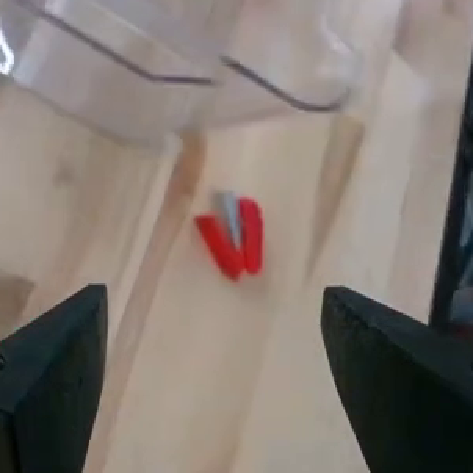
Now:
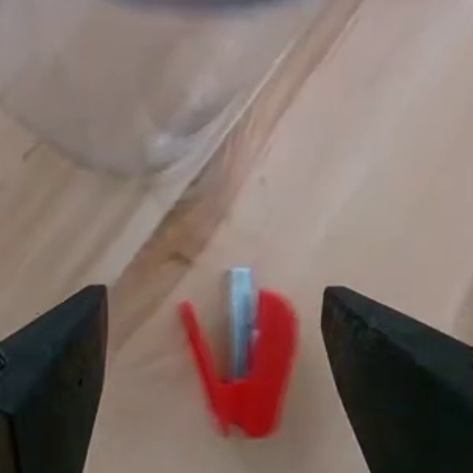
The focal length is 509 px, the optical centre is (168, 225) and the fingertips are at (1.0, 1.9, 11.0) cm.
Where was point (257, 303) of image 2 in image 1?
[239, 206]
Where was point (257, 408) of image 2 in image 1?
[251, 259]
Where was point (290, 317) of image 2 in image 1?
[258, 209]
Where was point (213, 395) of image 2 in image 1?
[222, 262]
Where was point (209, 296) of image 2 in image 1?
[208, 208]
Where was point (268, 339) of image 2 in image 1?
[249, 223]
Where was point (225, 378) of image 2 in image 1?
[231, 248]
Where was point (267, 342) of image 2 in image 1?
[248, 225]
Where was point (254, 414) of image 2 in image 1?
[250, 263]
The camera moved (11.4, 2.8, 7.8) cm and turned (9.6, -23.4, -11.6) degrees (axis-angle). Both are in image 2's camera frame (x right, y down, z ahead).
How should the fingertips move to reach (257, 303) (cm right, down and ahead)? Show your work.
Match in image 1: (239, 206)
Lens distortion: small
With the camera's turn undone = (239, 206) rotated by (-9.6, 23.4, 11.6) degrees = (473, 337)
Parallax in x = 473 - 257 = 216 px
Pixels from centre = 473 - 168 = 305 px
Depth = (focal length * move right - pixels from centre * move ahead) / parallax = (509 * 11.4 - 305 * 7.8) / 216 = (5802.6 - 2379) / 216 = 3423.6 / 216 = 15.8 cm
Right of the camera = (x - centre x) * depth / focal length = (257 - 168) * 15.8 / 509 = 2.8 cm
Down from the camera = (y - centre y) * depth / focal length = (303 - 225) * 15.8 / 509 = 2.4 cm
From the fingertips = (right, down, depth) - fingertips = (2.8, 2.4, 15.8) - (1.0, 1.9, 11.0) = (1.8, 0.5, 4.8) cm
Between the fingers? no
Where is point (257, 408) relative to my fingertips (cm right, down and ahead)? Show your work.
Match in image 1: (251, 259)
Lens distortion: small
With the camera's turn undone = (251, 259) rotated by (-9.6, 23.4, 11.6) degrees = (479, 404)
Parallax in x = 479 - 257 = 222 px
Pixels from centre = 479 - 168 = 311 px
Depth = (focal length * move right - pixels from centre * move ahead) / parallax = (509 * 11.4 - 311 * 7.8) / 222 = (5802.6 - 2425.8) / 222 = 3376.8 / 222 = 15.2 cm
Right of the camera = (x - centre x) * depth / focal length = (257 - 168) * 15.2 / 509 = 2.7 cm
Down from the camera = (y - centre y) * depth / focal length = (408 - 225) * 15.2 / 509 = 5.5 cm
From the fingertips = (right, down, depth) - fingertips = (2.7, 5.5, 15.2) - (1.0, 1.9, 11.0) = (1.7, 3.6, 4.2) cm
Between the fingers? no
